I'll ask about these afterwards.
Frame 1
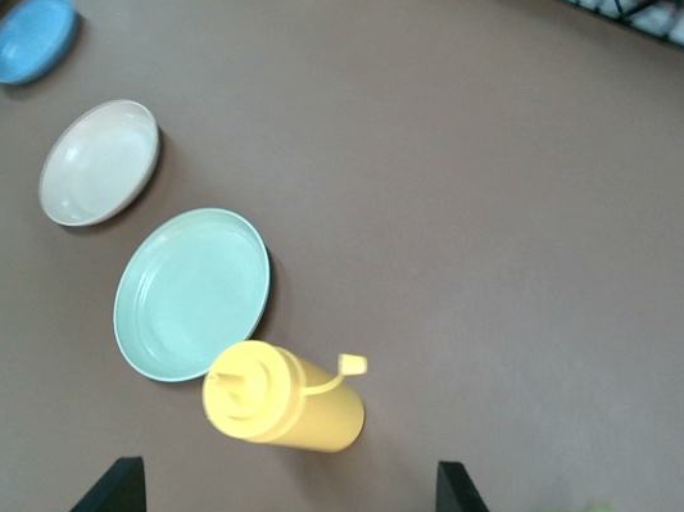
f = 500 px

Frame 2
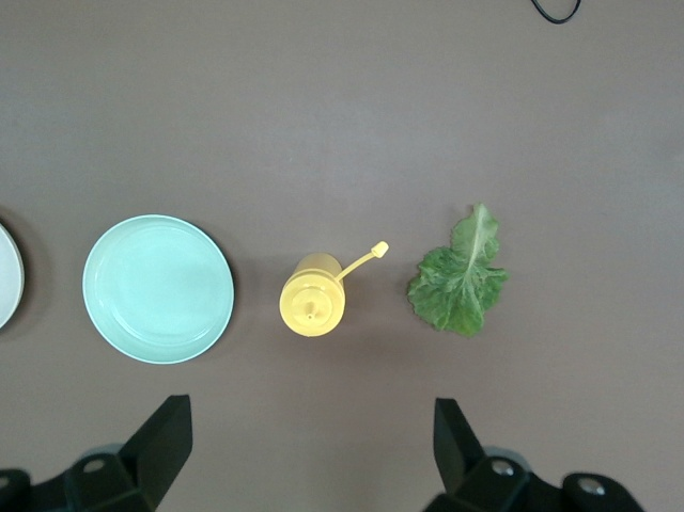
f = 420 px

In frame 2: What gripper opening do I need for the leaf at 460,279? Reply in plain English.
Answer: Just about 10.5 cm.
